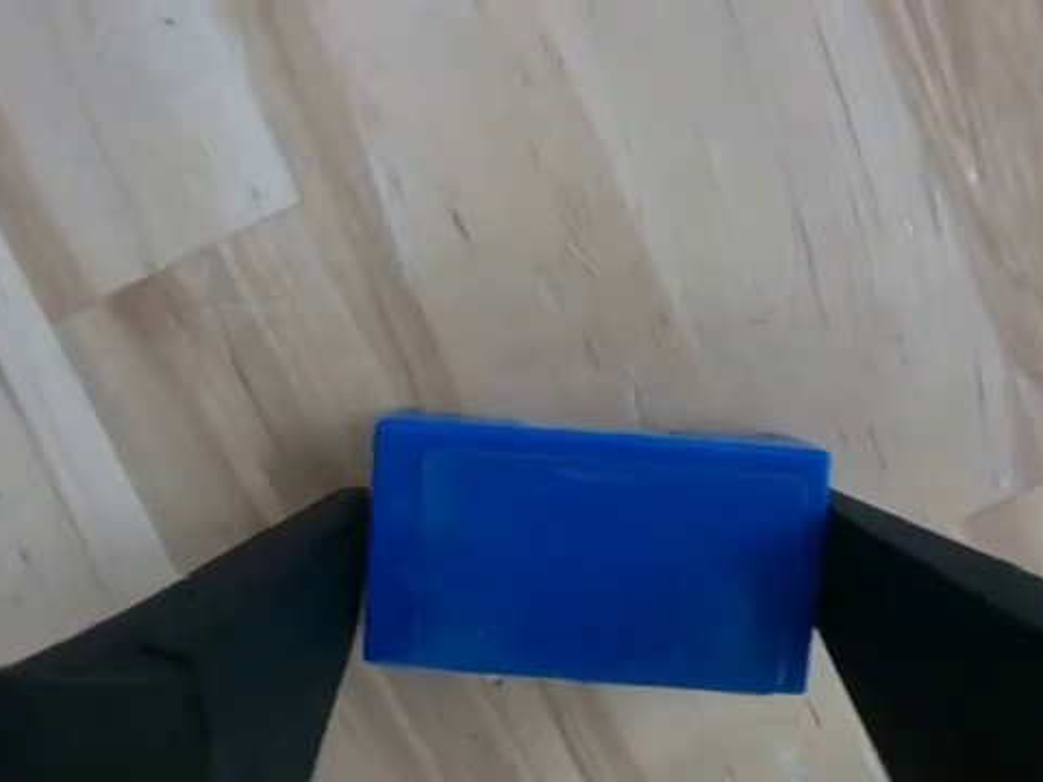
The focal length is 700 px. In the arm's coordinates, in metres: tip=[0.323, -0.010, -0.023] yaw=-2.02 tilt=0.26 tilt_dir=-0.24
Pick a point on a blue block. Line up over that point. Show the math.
Blue block: pixel (594, 555)
Going straight down, the gripper lands at: (594, 509)
Offset right in the image ≈ -0.001 m
Offset up in the image ≈ 0.000 m
Image right, in the arm's axes = (cos(yaw), sin(yaw)) = (cos(-2.02), sin(-2.02)) = (-0.434, -0.901)
Image up, in the arm's axes = (-sin(yaw), cos(yaw)) = (0.901, -0.434)
Move = offset right × image right + offset up × image up = -0.001 × (-0.434, -0.901) + 0.000 × (0.901, -0.434) = (0.000, 0.001) m
Goal = tip + move = (0.323, -0.010) + (0.000, 0.001) = (0.323, -0.009) m
Distance to move = √(0.000² + 0.001²) = 0.001 m
Already lined up (within 0.02 m)? 0.001 < 0.02, so yes
